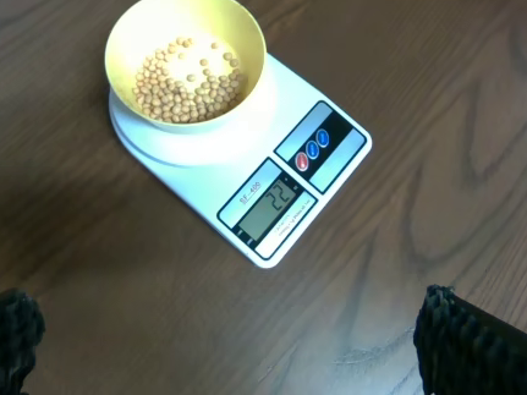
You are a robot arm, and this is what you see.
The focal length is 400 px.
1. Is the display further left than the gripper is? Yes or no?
No
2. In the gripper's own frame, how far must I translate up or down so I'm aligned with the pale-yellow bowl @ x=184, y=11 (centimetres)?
Shift 5.0 cm up.
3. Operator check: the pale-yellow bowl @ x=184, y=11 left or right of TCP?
Left, that's it.
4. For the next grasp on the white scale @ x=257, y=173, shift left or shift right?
For the white scale, it's right.
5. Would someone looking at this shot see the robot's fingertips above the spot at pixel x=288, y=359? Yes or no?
Yes.
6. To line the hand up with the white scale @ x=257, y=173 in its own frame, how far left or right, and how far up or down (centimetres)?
Move the gripper 2.2 cm right and 7.1 cm down.
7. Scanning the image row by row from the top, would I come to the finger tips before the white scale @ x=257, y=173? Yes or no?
No.
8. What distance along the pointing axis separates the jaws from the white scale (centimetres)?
Still 22.6 cm.
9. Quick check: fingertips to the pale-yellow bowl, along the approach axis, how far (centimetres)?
Approx. 28.0 cm.
